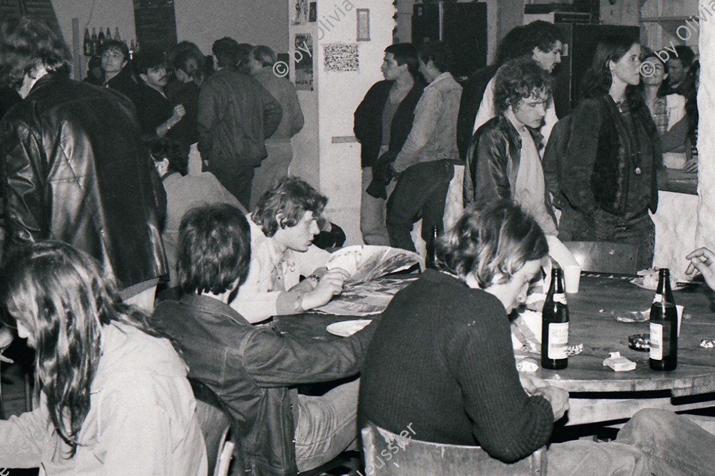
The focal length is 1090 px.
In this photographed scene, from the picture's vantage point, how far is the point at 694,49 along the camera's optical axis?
9.26m

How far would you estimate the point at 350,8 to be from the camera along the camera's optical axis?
7933mm

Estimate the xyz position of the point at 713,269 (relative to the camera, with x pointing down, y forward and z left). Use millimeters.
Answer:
(94, 3228, -1055)

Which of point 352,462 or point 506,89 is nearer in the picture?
point 352,462

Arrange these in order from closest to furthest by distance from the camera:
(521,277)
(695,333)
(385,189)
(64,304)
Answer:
(64,304) < (521,277) < (695,333) < (385,189)

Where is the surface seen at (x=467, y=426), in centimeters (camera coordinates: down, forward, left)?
(43, 247, -25)

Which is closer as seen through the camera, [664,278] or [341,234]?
[664,278]

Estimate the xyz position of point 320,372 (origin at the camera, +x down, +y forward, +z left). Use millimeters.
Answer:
(358, 2879, 98)

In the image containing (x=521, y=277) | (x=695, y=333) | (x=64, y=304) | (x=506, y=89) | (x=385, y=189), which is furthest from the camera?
(x=385, y=189)

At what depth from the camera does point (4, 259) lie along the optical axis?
8.59 ft

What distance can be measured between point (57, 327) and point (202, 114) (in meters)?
5.21

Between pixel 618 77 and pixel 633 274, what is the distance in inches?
39.4

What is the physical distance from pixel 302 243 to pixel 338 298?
0.24 meters

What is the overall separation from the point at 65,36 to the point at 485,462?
30.9 feet

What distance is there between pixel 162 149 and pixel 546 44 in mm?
1944

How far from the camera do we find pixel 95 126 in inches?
137

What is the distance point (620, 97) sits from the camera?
4.85 meters

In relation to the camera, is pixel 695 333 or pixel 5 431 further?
pixel 695 333

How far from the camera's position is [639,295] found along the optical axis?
12.6 ft

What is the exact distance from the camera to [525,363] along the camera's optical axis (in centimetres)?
297

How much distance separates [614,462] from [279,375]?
0.87 meters

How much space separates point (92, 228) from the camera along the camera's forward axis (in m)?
3.53

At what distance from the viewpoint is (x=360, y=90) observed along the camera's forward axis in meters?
8.07
